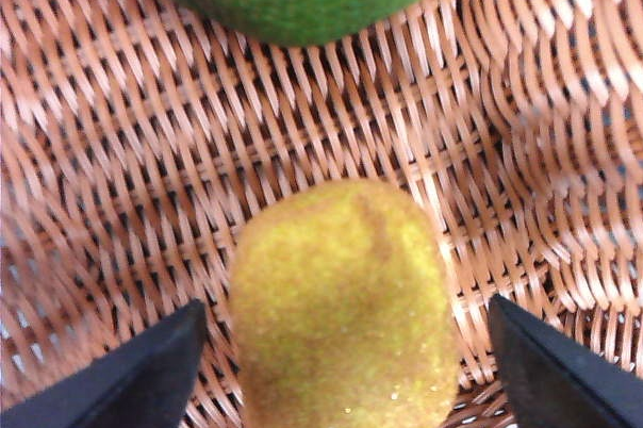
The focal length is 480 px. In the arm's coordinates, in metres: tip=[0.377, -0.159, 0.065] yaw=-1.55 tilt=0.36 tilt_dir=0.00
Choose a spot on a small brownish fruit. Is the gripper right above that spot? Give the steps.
Small brownish fruit: pixel (346, 316)
Where the gripper would land: (352, 310)
Gap right in the picture ~ -0.002 m
Gap up in the picture ~ 0.004 m
Picture right, in the arm's axes = (cos(yaw), sin(yaw)) = (cos(-1.55), sin(-1.55)) = (0.021, -1.000)
Picture up, in the arm's axes = (-sin(yaw), cos(yaw)) = (1.000, 0.021)
Move = gap right * picture right + gap up * picture up = -0.002 * (0.021, -1.000) + 0.004 * (1.000, 0.021) = (0.004, 0.002) m
Target = tip + move = (0.377, -0.159) + (0.004, 0.002) = (0.381, -0.157) m
Length of the move = sqrt(0.004**2 + 0.002**2) = 0.004 m
Lined up (within 0.02 m)? 0.004 < 0.02, so yes
